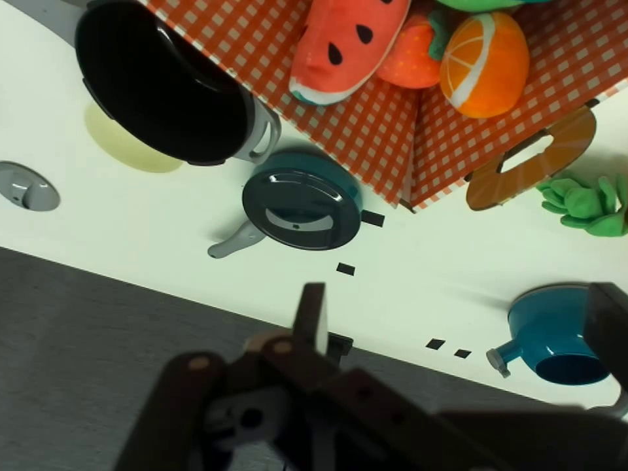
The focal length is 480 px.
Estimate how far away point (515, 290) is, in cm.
53.0
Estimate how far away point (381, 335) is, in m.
0.66
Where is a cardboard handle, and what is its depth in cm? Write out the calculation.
Pixel: (496, 185)
Edge pixels: (466, 199), (595, 124)
Apparent size = sqrt((595 - 466)**2 + (199 - 124)**2) = 149 px
Real size ~ 7.6 cm
Distance = focal length * real size / apparent size = 480 * 7.6 / 149 = 24.5 cm
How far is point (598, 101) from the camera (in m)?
0.24
